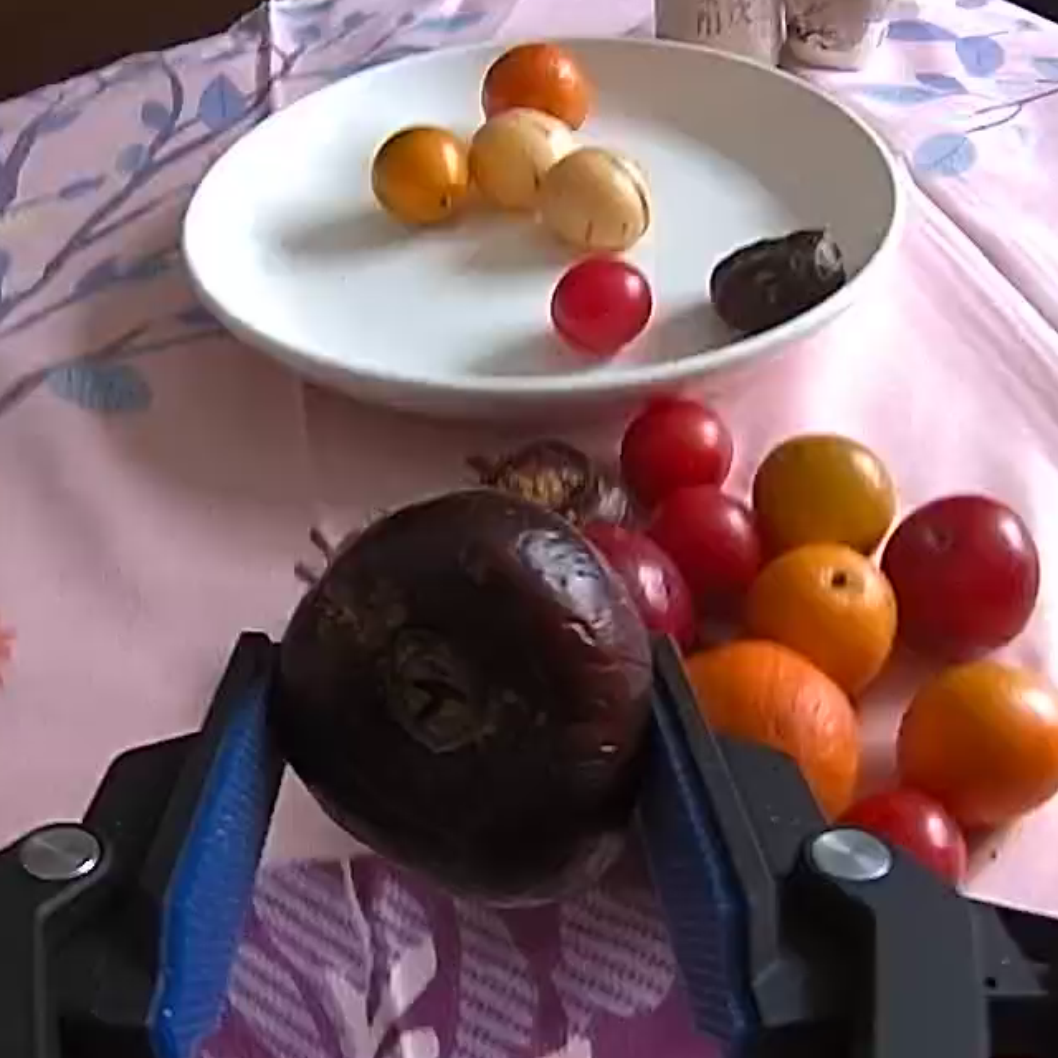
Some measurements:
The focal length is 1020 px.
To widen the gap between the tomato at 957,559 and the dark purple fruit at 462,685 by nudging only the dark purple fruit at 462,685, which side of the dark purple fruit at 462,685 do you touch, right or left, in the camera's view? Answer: right
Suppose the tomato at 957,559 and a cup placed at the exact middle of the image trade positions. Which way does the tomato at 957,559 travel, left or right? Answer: left
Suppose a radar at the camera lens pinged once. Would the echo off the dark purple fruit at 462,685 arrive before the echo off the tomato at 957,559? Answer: yes
